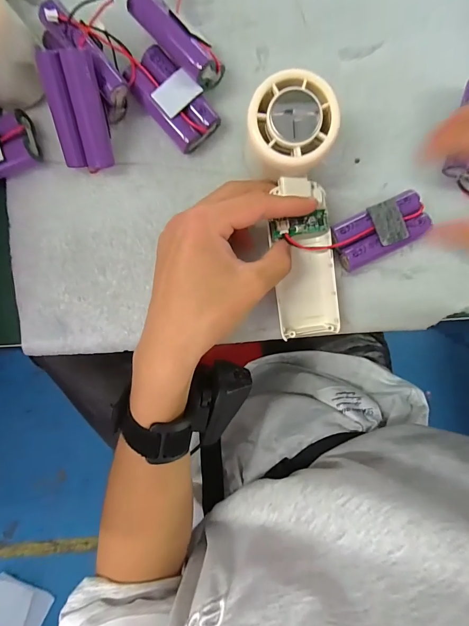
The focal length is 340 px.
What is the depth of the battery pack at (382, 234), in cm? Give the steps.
Opposite edges: (338, 258), (427, 214)
Actual size ≈ 7.2 cm
Size in the image = √((427 − 338)² + (258 − 214)²) = 99 px
Distance from the camera = focal length × actual size ÷ size in the image = 340 × 7.2 ÷ 99 = 24.7 cm
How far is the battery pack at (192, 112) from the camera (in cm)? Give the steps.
Opposite edges: (143, 54), (213, 132)
Actual size ≈ 7.5 cm
Size in the image = √((213 − 143)² + (132 − 54)²) = 105 px
Distance from the camera = focal length × actual size ÷ size in the image = 340 × 7.5 ÷ 105 = 24.3 cm
